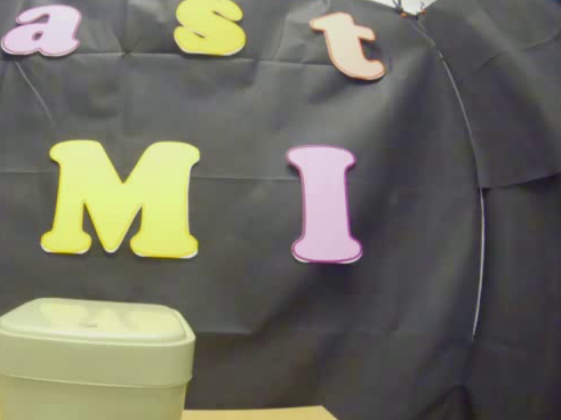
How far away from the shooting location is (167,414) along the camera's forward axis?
0.281 metres

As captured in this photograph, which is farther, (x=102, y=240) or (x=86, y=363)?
(x=102, y=240)

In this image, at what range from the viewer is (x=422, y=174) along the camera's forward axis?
2.998 feet

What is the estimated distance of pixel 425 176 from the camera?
915 millimetres

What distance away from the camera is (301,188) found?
839 mm

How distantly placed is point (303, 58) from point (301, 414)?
3.273ft

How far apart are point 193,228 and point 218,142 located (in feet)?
0.797

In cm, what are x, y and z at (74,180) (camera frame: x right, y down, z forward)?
(-44.7, -8.9, 72.3)

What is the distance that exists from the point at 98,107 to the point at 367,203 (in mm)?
683

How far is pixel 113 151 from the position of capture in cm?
77.2

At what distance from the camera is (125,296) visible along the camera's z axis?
0.711 m

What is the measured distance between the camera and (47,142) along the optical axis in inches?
28.56

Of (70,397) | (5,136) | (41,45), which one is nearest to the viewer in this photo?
(70,397)

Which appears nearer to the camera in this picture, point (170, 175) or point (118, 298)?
point (118, 298)

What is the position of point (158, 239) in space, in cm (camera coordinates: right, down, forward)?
(-26.3, 7.0, 75.4)

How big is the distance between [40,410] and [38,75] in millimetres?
904

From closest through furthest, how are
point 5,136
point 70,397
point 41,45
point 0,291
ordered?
1. point 70,397
2. point 0,291
3. point 5,136
4. point 41,45

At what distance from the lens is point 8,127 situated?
69.7 centimetres

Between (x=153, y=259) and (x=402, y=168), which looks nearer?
(x=153, y=259)

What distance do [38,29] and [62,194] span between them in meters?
0.599

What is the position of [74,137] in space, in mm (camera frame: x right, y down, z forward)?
(-459, -214, 750)

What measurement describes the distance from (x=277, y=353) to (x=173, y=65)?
830mm

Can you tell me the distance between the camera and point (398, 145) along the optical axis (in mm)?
913
